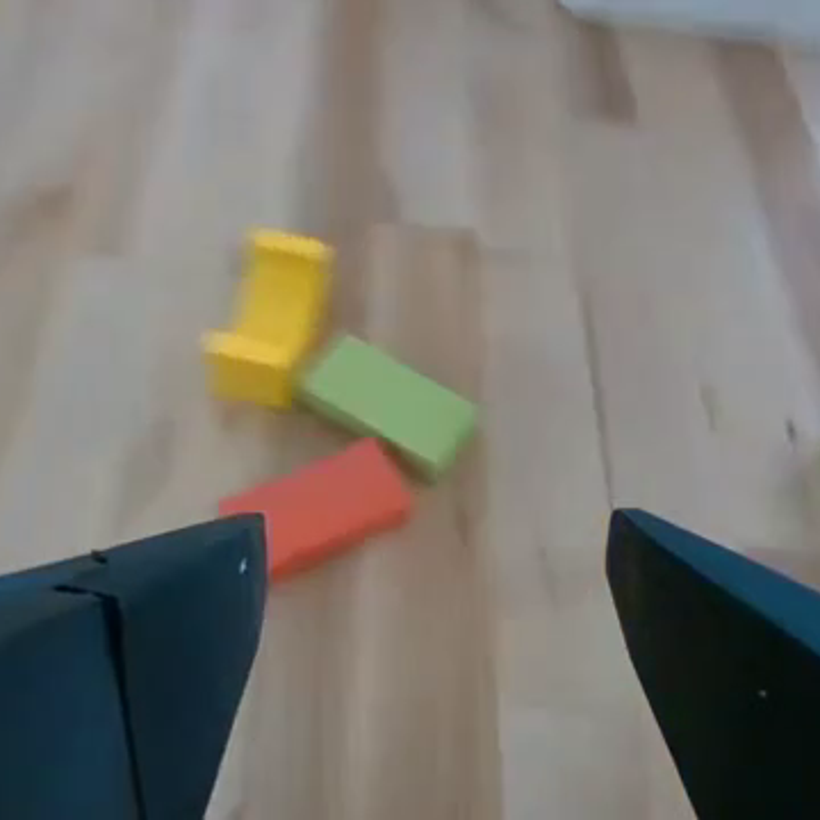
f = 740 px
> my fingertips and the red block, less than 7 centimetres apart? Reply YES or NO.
NO
